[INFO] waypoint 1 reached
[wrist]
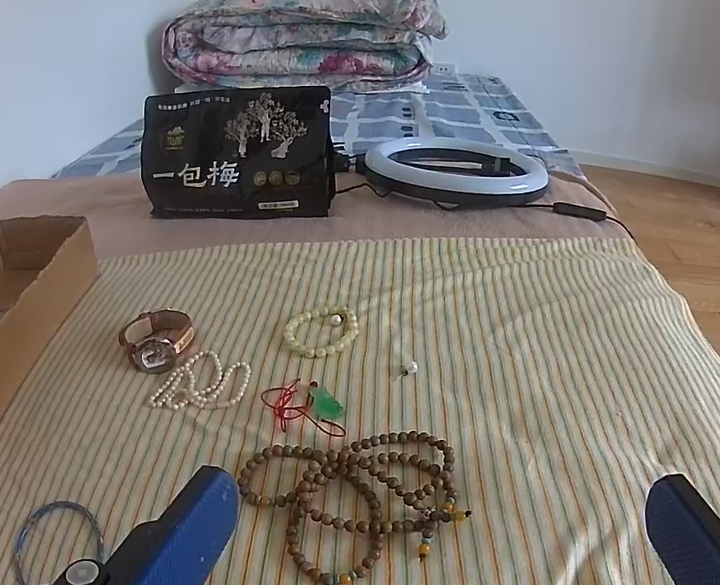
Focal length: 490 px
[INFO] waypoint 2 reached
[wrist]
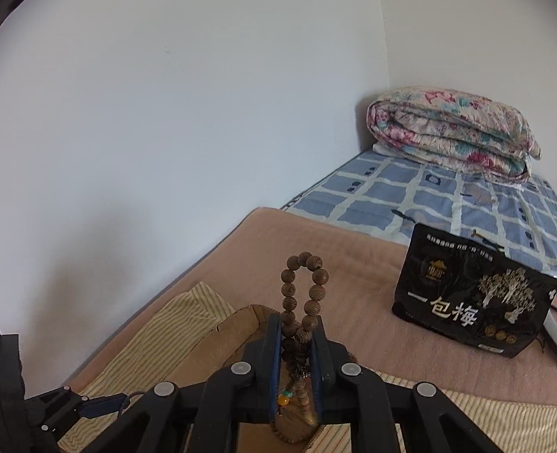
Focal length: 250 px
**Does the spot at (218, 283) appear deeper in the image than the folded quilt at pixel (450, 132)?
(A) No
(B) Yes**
A

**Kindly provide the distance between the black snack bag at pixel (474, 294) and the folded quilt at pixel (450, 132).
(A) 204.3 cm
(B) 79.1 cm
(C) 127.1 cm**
B

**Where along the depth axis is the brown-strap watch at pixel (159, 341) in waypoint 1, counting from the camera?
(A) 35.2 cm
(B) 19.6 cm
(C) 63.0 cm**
A

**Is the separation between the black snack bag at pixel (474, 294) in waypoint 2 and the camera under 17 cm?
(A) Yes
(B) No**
B

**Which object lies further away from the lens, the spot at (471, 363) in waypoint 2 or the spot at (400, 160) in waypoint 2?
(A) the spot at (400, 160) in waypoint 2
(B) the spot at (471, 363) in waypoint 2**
A

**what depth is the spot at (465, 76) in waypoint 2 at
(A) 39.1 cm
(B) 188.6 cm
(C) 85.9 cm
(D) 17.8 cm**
C

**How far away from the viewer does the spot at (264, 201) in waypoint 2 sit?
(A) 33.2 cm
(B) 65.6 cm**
B

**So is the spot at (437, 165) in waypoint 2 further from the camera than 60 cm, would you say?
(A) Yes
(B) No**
A

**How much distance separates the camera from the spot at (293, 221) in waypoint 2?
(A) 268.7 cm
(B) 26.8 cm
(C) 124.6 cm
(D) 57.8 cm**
D

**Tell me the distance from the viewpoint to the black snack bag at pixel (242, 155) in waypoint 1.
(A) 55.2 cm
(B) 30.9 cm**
A

